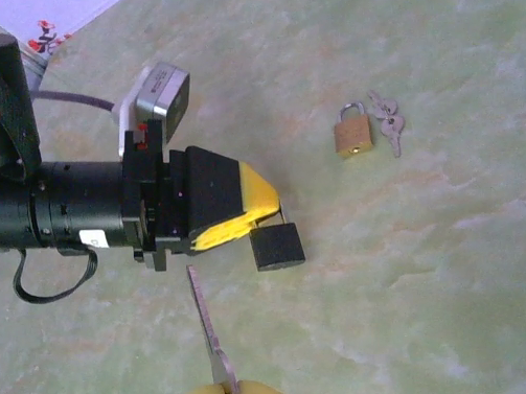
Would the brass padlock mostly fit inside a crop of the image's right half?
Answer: yes
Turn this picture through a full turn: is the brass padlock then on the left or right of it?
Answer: right
